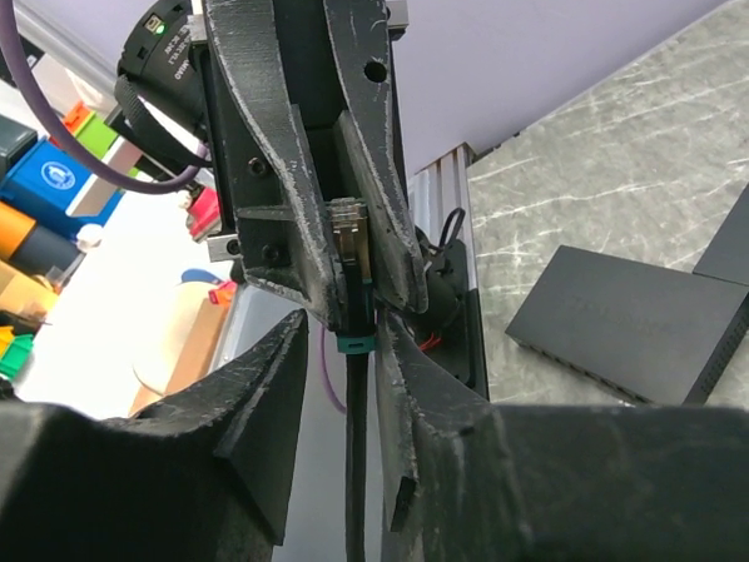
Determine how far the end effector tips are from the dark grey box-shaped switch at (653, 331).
~30.1 centimeters
